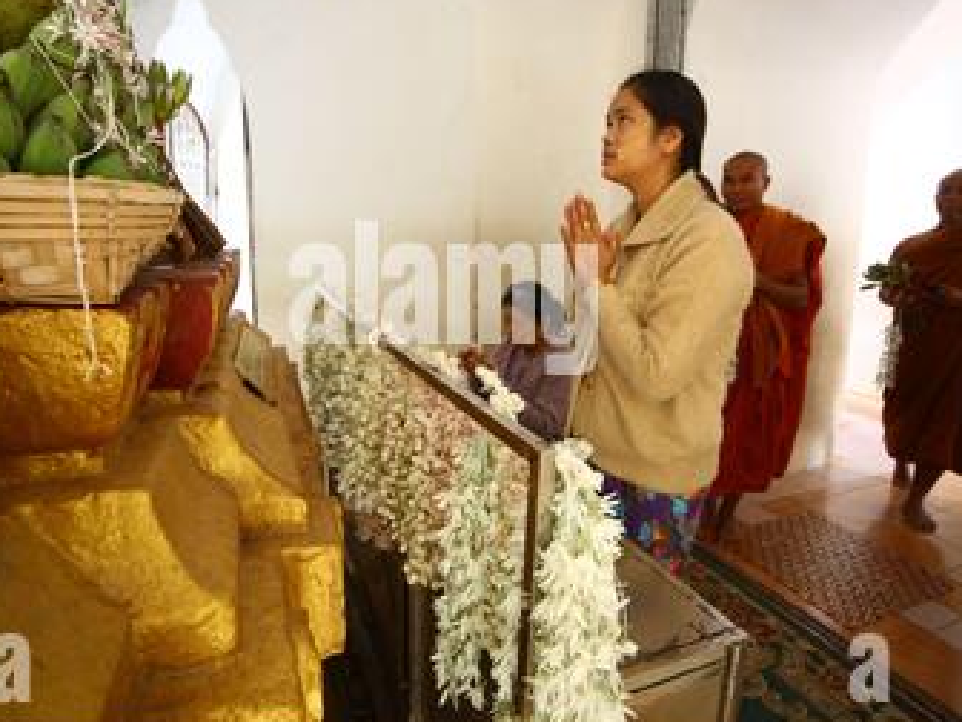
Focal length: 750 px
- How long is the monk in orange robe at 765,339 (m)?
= 1.44
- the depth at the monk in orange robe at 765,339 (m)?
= 2.78
